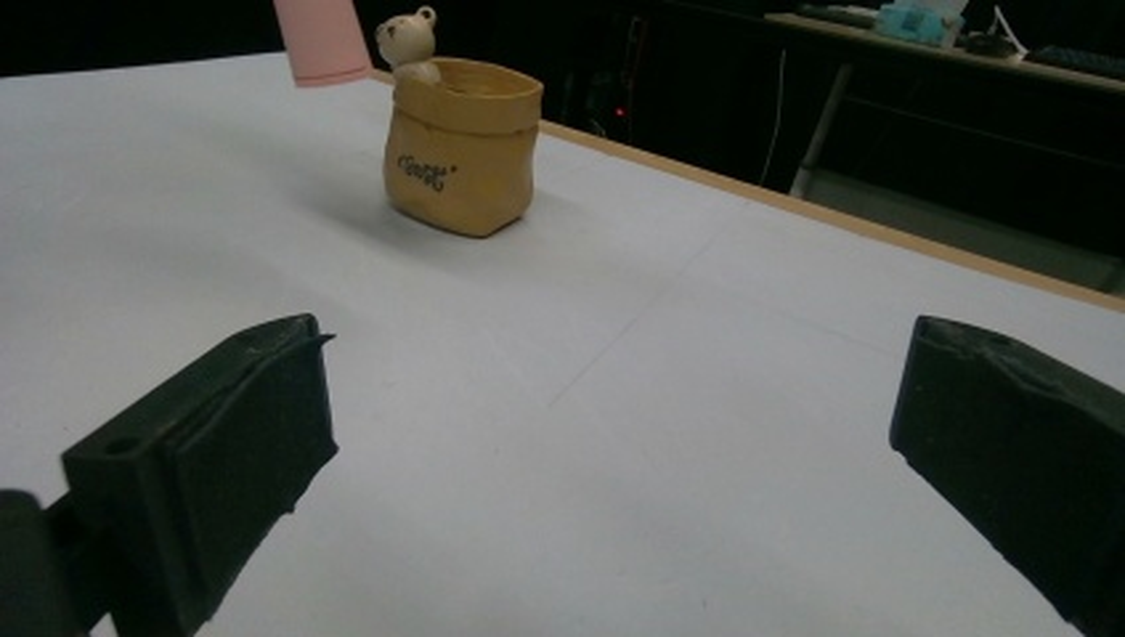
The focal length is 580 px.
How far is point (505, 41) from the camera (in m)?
1.556
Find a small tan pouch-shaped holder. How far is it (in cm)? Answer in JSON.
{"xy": [463, 134], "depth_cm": 28.3}
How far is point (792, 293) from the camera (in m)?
0.310
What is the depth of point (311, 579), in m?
0.148
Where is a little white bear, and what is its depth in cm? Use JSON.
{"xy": [404, 33], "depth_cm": 27.5}
